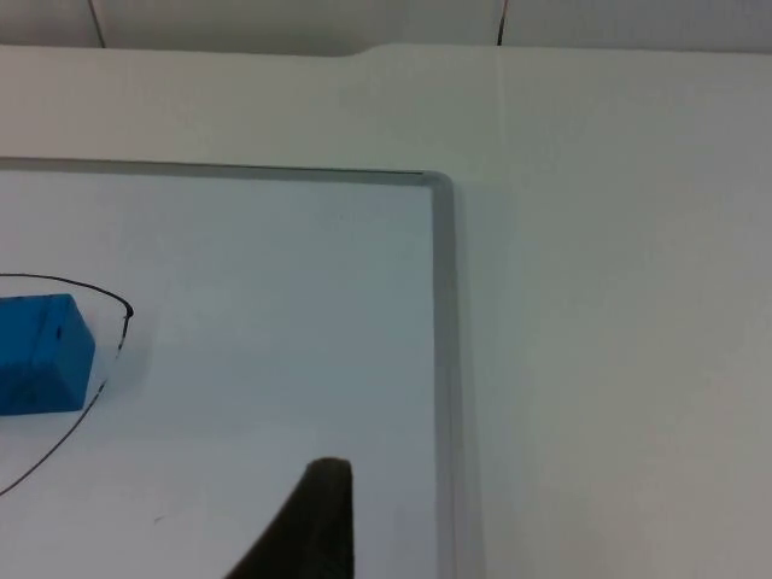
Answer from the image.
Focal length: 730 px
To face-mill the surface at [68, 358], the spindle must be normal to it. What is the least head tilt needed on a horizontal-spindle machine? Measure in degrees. 1°.
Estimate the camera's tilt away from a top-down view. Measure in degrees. 42°.
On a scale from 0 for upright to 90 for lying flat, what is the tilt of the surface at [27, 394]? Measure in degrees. 3°.
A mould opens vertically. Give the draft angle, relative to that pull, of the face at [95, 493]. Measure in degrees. 89°.
